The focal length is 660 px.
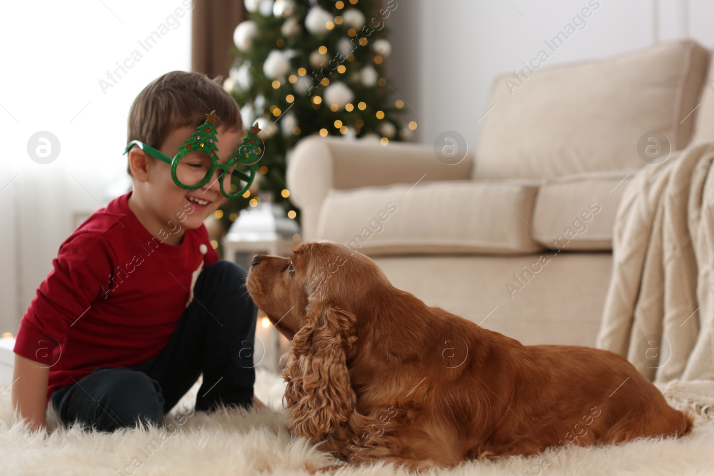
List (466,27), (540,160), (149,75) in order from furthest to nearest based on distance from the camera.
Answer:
(466,27), (149,75), (540,160)

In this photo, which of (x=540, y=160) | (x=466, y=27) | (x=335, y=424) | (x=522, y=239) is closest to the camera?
(x=335, y=424)

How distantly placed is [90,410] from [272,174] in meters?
3.42

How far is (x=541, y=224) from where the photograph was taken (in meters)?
2.71

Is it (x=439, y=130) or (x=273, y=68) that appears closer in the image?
(x=273, y=68)

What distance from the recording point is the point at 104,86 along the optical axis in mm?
4503

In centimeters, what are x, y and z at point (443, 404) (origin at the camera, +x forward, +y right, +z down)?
(131, 17, 33)

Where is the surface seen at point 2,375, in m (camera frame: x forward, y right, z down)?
(2.06, -1.12, 0.43)

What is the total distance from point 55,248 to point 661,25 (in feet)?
14.5

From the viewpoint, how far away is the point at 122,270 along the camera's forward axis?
65.1 inches

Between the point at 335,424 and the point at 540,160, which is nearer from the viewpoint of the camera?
the point at 335,424

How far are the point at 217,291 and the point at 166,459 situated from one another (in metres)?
0.64

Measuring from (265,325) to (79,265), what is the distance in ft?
7.17

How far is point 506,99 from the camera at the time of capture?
4357 millimetres

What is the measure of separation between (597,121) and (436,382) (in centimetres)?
291

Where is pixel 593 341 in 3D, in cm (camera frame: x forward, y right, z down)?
(257, 92, 40)

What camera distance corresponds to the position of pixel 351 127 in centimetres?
500

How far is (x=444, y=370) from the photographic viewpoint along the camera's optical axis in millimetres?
1342

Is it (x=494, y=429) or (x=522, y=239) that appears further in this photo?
(x=522, y=239)

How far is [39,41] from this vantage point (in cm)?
432

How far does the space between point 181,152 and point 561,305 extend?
5.45 ft

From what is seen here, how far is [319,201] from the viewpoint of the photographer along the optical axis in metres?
3.41

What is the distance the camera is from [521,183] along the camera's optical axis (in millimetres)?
2851
